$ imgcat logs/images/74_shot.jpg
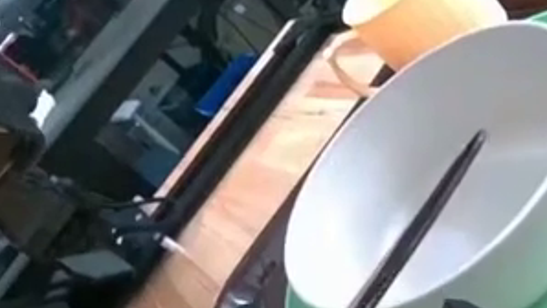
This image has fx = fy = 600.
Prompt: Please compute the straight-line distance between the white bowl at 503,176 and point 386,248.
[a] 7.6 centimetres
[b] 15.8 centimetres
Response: a

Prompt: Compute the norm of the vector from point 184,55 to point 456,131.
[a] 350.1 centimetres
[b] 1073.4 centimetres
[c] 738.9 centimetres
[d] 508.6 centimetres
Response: a

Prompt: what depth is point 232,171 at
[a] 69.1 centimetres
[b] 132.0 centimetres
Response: a

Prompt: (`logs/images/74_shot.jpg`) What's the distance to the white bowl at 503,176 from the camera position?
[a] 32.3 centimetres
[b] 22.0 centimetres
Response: a

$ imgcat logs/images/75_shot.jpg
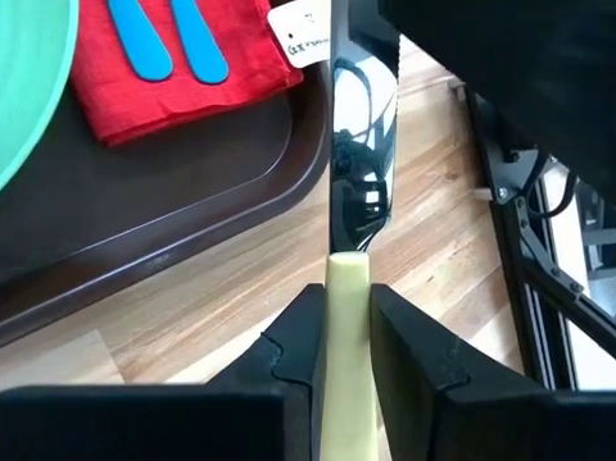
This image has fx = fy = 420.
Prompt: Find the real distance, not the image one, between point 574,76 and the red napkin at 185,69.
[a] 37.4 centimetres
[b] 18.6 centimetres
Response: b

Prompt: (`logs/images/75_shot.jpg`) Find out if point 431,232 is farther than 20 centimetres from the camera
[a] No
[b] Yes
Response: b

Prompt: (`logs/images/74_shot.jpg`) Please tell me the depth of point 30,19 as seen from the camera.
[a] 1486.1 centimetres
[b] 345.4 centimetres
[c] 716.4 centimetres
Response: b

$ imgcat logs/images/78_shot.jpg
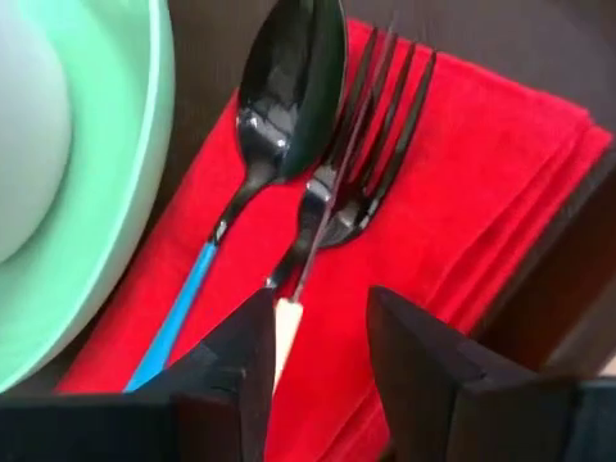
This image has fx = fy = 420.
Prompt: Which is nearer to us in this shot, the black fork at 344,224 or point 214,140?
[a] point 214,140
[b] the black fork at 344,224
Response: b

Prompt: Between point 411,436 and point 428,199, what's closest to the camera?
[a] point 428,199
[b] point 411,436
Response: b

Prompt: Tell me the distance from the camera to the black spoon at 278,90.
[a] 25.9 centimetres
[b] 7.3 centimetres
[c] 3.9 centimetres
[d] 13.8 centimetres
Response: d

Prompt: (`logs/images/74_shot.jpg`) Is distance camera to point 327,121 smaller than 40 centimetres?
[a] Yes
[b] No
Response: b

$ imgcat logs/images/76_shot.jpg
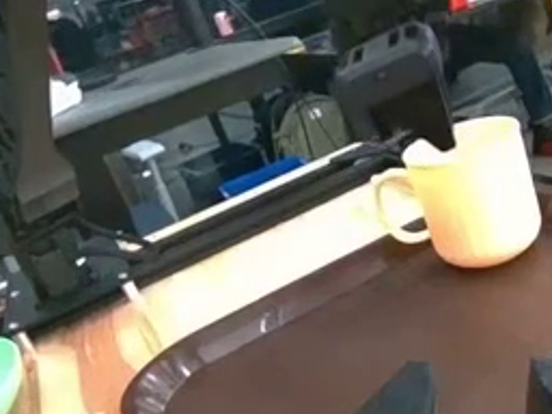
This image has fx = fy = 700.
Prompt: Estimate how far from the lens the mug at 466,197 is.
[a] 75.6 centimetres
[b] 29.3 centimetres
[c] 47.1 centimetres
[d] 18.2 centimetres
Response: c

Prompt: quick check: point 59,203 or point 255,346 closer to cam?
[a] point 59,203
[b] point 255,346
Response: b

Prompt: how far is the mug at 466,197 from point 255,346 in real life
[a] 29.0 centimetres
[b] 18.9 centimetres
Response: b

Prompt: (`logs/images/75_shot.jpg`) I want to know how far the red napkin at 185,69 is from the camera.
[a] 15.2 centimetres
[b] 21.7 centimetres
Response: b

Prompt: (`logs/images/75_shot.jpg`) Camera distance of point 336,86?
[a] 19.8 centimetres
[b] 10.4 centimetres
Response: b

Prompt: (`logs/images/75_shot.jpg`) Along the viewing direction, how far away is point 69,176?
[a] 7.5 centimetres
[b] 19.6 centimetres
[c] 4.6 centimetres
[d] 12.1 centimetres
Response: b

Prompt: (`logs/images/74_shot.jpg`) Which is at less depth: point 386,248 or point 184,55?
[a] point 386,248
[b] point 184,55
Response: a

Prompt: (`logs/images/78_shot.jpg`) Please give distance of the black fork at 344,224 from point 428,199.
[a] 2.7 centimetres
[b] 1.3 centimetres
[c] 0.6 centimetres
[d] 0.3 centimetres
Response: a

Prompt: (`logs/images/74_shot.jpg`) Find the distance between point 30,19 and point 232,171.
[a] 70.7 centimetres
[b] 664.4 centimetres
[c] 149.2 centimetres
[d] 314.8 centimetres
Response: d

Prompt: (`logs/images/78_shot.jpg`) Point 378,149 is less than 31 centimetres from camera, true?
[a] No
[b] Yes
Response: b

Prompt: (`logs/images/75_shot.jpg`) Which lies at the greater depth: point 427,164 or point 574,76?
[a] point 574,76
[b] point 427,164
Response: b

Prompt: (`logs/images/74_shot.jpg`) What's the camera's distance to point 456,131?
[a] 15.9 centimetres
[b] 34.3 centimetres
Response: b

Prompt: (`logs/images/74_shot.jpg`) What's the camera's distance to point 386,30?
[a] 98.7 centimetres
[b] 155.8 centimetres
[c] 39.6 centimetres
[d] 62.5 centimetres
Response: c

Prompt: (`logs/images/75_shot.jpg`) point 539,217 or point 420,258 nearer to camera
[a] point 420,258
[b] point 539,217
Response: a

